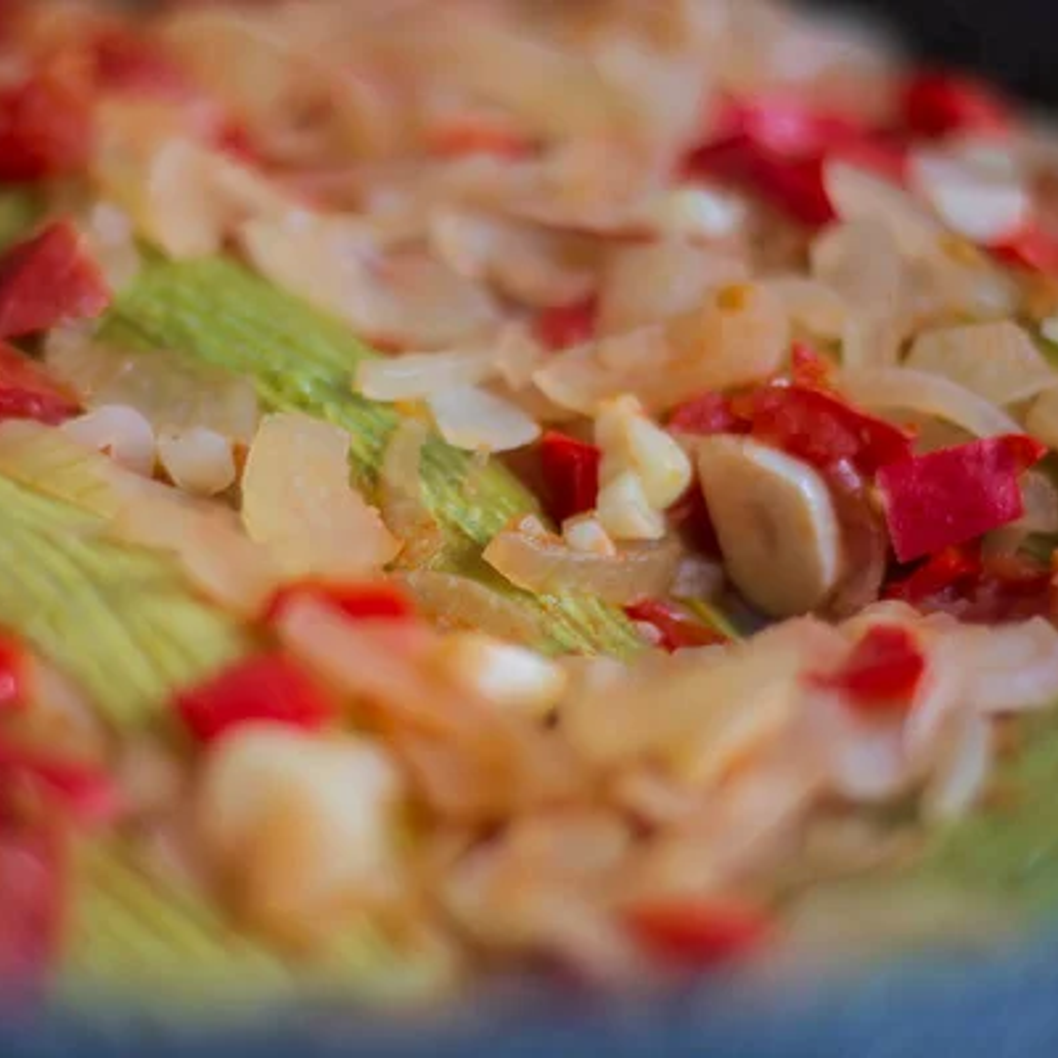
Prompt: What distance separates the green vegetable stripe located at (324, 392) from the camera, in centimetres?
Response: 19.7 centimetres

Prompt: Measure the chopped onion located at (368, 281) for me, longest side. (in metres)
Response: 0.021 metres

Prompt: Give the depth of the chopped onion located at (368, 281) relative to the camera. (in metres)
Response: 0.210 metres

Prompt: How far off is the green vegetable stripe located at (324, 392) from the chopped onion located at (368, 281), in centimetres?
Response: 1.7 centimetres

